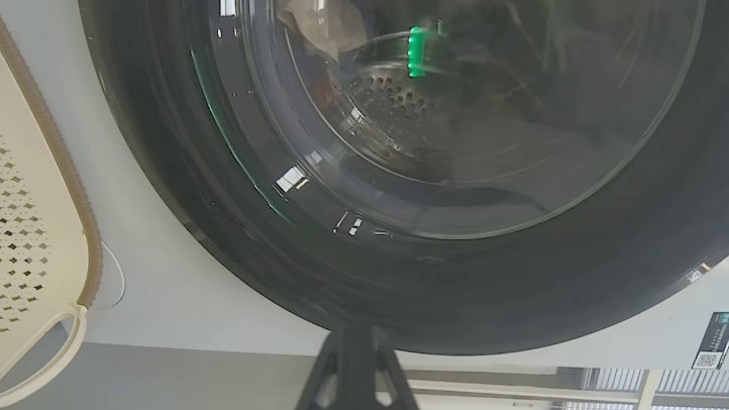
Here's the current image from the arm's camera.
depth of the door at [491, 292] about 37.5 cm
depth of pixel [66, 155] about 40.4 cm
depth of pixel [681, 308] about 37.7 cm
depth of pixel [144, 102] about 34.0 cm
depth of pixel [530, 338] about 37.0 cm
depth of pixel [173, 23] about 32.5 cm
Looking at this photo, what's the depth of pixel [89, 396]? about 59.3 cm
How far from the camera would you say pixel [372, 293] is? about 38.7 cm
